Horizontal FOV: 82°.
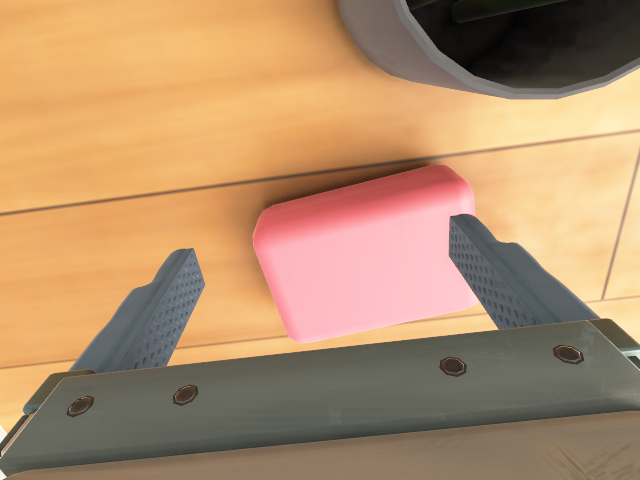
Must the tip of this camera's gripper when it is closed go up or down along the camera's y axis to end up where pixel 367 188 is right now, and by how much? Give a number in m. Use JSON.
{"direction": "up", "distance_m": 0.036}

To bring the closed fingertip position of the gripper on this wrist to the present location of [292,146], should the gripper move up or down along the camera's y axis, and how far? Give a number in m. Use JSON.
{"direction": "up", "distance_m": 0.064}

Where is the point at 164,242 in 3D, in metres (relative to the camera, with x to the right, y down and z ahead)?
(-0.110, 0.002, 0.260)

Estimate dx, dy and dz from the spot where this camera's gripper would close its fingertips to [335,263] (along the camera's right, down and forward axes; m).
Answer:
(0.008, 0.008, 0.049)

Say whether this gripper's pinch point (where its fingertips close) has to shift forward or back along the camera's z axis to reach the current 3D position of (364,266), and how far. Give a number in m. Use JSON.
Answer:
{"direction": "forward", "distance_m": 0.050}

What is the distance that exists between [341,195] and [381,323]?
0.085 m

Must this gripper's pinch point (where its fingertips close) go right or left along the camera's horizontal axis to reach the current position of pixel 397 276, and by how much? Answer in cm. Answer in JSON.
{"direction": "right", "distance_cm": 4.5}

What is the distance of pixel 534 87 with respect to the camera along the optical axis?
0.365 feet

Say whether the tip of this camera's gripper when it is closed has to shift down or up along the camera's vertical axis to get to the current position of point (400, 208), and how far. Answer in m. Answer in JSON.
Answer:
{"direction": "up", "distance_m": 0.022}

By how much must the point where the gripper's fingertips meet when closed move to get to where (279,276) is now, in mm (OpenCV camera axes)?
(-25, 16, 52)

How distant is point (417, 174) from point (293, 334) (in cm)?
12.6

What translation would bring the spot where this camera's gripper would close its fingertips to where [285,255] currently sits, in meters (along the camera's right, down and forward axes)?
(-0.021, 0.004, 0.046)

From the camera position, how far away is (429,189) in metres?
0.200

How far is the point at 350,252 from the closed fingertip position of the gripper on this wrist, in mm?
49

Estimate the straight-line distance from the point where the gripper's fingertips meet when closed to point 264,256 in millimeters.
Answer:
58

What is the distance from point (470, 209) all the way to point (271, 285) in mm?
122

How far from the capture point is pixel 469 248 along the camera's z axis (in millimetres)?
136

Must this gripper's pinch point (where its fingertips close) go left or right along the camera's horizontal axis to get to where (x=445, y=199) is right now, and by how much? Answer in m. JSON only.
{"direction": "right", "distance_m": 0.066}

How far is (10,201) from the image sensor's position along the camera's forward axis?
9.64 inches

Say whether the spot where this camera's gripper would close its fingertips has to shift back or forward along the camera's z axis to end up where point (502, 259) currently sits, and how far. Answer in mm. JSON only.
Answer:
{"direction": "back", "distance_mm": 44}
